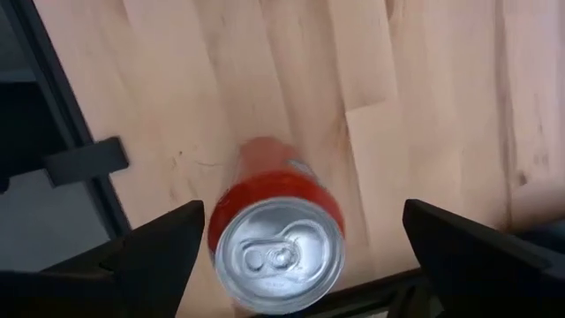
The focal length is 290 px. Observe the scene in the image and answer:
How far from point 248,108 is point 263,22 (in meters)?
0.063

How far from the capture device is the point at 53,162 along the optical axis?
0.212m

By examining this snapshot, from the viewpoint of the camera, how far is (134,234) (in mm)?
76

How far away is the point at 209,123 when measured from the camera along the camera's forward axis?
220 millimetres

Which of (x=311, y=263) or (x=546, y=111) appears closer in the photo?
(x=311, y=263)

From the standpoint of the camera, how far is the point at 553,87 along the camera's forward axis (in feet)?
0.786

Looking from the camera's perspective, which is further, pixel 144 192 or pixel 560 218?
pixel 560 218

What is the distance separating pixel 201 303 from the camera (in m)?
0.255

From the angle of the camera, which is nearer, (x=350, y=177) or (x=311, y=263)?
(x=311, y=263)

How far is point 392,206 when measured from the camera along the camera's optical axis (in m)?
0.250

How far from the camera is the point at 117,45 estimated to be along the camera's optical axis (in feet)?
0.658

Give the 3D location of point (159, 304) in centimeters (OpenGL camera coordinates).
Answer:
(-3.3, -3.8, -7.6)

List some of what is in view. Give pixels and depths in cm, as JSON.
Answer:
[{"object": "red can", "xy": [275, 231], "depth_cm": 11.9}]

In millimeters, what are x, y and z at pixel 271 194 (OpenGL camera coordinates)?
(-4, -14, -121)

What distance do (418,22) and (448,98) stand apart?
0.215 ft

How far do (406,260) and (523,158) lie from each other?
0.137 metres

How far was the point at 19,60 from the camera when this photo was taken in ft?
0.645

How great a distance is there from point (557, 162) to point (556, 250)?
0.080m
